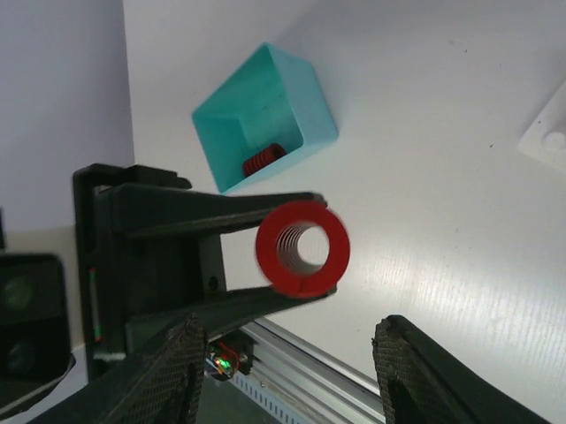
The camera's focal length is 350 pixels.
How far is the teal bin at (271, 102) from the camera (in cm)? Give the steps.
Real span: about 15.2 cm
Edge pixels: (199, 136), (320, 89)
Apparent span = sqrt((320 - 199)^2 + (136 - 89)^2) = 130 px
Depth = focal length * real span / apparent span = 350 * 15.2 / 130 = 40.9 cm
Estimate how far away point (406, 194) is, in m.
0.333
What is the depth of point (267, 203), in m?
0.138
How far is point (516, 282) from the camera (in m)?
0.288
